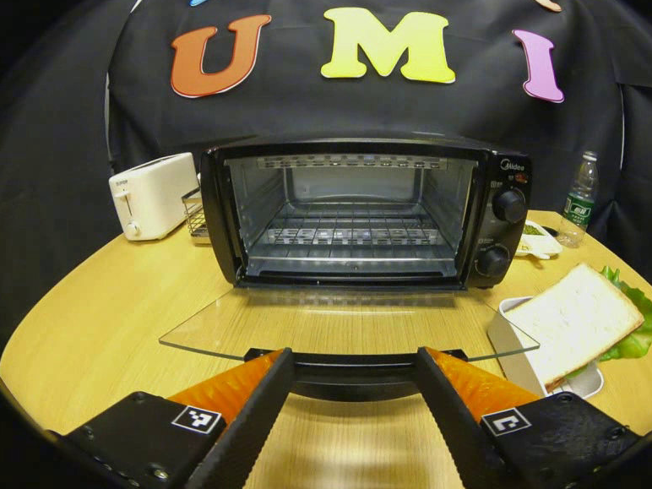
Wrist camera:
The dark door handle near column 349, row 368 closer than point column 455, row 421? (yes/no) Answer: No
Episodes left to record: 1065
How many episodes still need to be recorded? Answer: There are 1065 episodes left to record.
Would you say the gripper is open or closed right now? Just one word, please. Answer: Open
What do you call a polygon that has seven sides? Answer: A heptagon
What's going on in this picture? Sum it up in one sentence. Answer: A gripper with black and orange fingers is in front of a black toaster oven with its glass door down, on a wooden table that also holds a white toaster, a sandwich in a white container and a plastic bottle.
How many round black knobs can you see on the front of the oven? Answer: There are two round black knobs on the front of the oven.
